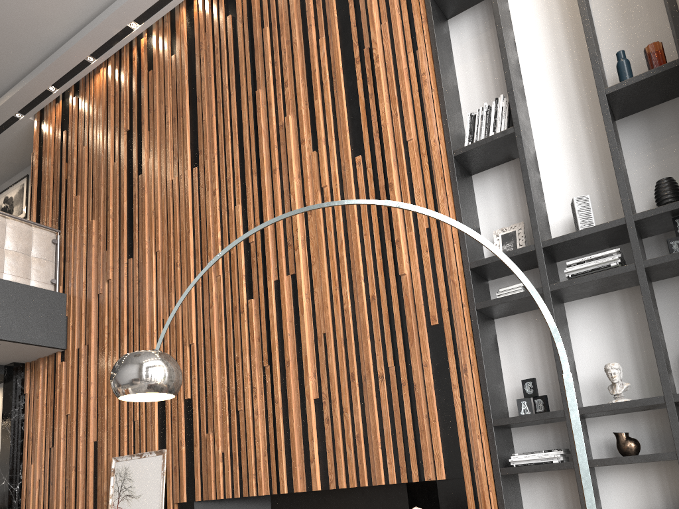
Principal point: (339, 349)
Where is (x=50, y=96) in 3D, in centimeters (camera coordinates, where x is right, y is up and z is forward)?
(-338, 296, 680)

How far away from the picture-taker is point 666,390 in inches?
120

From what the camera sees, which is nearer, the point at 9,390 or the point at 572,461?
the point at 572,461

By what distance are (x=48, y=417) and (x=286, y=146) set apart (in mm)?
3743

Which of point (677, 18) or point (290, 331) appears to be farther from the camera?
point (290, 331)

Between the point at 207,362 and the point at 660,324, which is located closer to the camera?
the point at 660,324

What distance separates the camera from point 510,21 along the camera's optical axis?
13.8ft

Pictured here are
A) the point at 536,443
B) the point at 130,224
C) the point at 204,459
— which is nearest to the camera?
the point at 536,443

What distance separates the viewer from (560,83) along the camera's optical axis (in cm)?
395

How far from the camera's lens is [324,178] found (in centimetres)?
432

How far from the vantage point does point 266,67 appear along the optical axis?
487cm

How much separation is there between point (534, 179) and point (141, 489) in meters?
3.92

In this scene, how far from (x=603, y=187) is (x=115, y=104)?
503 cm

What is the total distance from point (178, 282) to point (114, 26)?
291cm

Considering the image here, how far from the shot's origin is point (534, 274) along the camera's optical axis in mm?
3860

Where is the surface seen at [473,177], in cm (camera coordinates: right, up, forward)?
(98, 124, 422)

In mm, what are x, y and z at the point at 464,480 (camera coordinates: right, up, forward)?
(742, -780, 3447)

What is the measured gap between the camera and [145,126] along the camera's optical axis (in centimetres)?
575

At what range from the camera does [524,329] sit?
3847 millimetres

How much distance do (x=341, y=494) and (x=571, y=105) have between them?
3184 mm

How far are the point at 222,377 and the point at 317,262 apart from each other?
48.2 inches

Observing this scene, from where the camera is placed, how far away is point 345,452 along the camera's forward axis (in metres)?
3.92

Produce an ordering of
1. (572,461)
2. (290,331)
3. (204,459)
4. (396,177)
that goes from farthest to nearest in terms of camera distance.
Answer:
(204,459), (290,331), (396,177), (572,461)
